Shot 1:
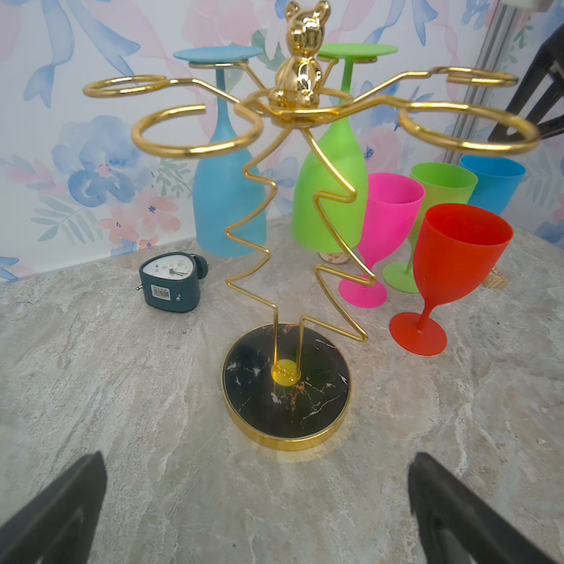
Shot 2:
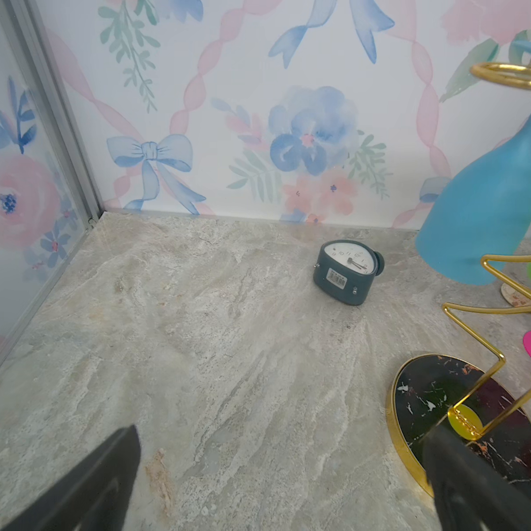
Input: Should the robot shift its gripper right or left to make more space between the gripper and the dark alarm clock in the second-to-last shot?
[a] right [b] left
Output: [a]
